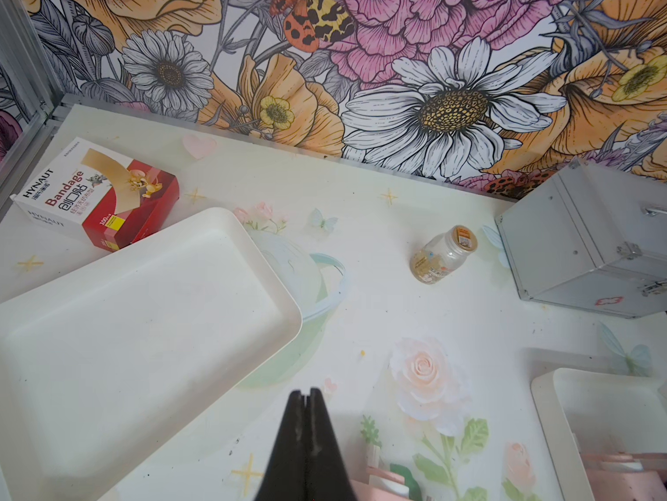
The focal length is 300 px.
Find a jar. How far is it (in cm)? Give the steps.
Position in the image: (442, 255)
Edge pixels: (414, 276), (472, 232)
Size in the image = √((472 - 414)² + (276 - 232)²) = 73 px
Actual size ≈ 10.3 cm
Distance from the camera = focal length × actual size / size in the image = 300 × 10.3 / 73 = 42.3 cm
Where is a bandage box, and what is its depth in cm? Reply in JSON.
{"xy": [100, 195], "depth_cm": 34.5}
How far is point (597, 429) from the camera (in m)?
0.418
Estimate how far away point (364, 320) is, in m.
0.408
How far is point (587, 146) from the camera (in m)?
0.533
